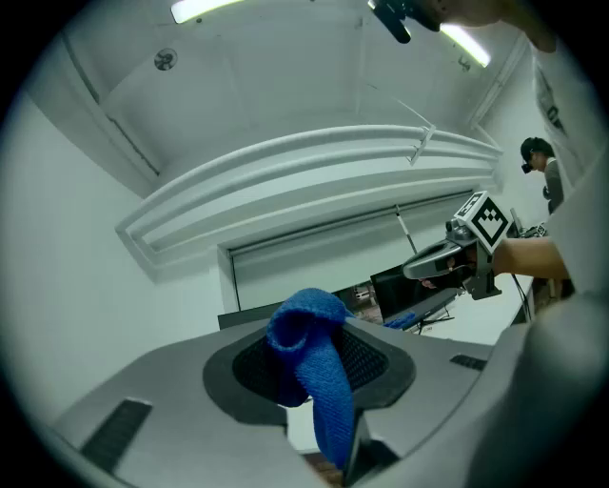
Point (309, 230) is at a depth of 131.4 centimeters.
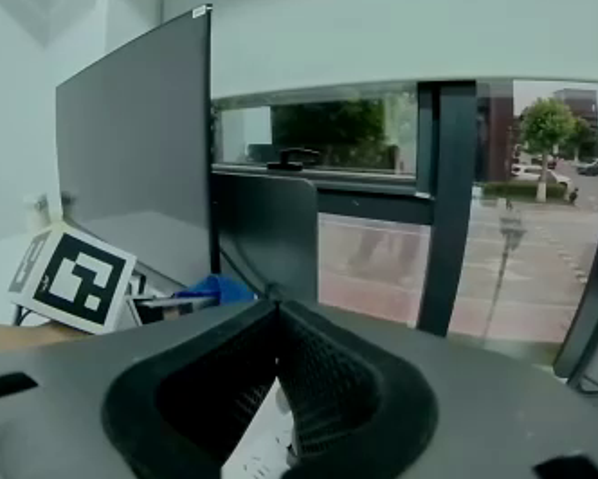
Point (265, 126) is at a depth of 79.9 centimeters.
